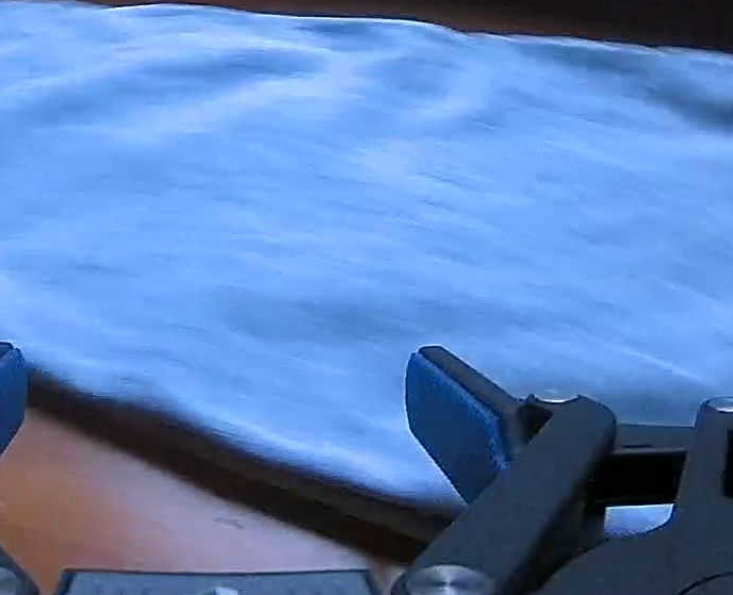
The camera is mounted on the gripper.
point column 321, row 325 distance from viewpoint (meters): 0.213
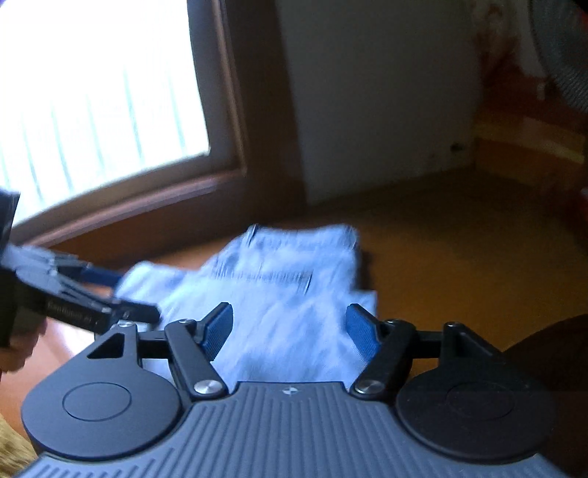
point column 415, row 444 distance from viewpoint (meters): 0.043
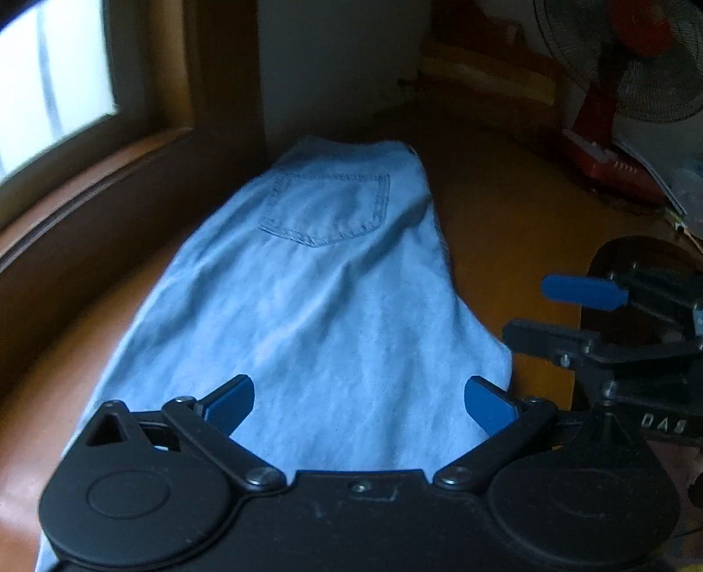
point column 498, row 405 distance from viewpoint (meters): 0.107
